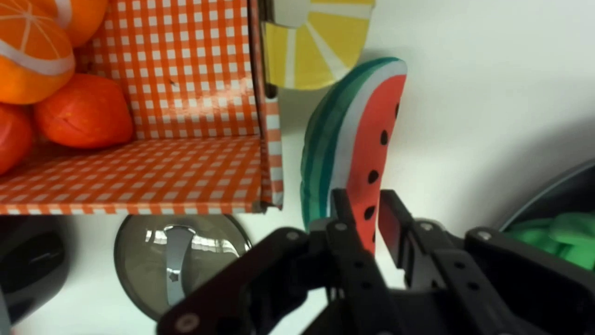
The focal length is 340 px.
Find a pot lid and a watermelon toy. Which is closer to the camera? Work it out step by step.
Pot lid: at (174, 250), depth ≈ 24.5 cm
Watermelon toy: at (354, 117), depth ≈ 16.8 cm
Depths: 16.8 < 24.5
Answer: watermelon toy
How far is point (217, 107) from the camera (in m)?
0.232
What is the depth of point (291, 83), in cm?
12.3
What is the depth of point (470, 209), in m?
0.234
